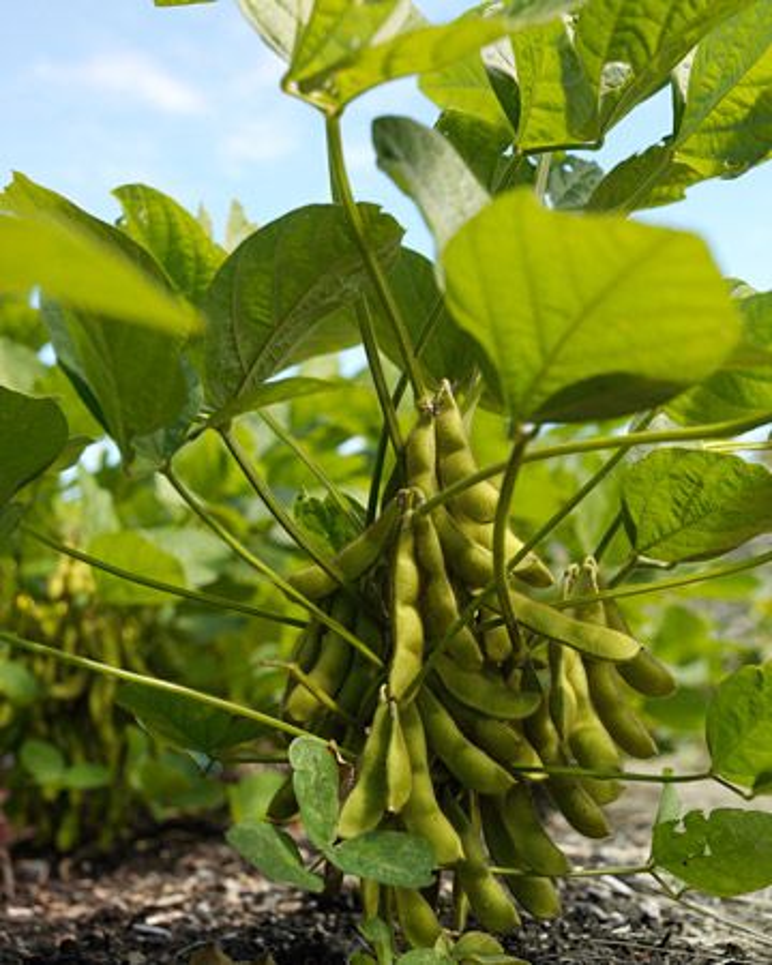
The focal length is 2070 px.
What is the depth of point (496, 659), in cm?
63.5
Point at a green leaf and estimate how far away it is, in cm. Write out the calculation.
Location: (586, 307)
Endpoints: (444, 271), (732, 346)
Size in pixels = √((732 - 444)² + (346 - 271)²) = 298 px
True size ≈ 7.1 cm
Distance = focal length × true size / size in pixels = 2070 × 7.1 / 298 = 49.3 cm
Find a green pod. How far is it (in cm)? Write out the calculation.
Location: (406, 616)
Endpoints: (402, 698), (408, 513)
Size in pixels = √((408 - 402)² + (698 - 513)²) = 185 px
True size ≈ 5.4 cm
Distance = focal length × true size / size in pixels = 2070 × 5.4 / 185 = 60.4 cm
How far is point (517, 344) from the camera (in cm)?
51.2
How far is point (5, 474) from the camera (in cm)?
62.4
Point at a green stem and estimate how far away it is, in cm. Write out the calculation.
Location: (159, 584)
Endpoints: (22, 530), (307, 625)
Size in pixels = √((307 - 22)² + (625 - 530)²) = 300 px
True size ≈ 9.3 cm
Distance = focal length × true size / size in pixels = 2070 × 9.3 / 300 = 64.2 cm
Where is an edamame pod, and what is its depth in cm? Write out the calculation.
Location: (425, 796)
Endpoints: (404, 708), (442, 863)
Size in pixels = √((442 - 404)² + (863 - 708)²) = 160 px
True size ≈ 4.7 cm
Distance = focal length × true size / size in pixels = 2070 × 4.7 / 160 = 60.8 cm
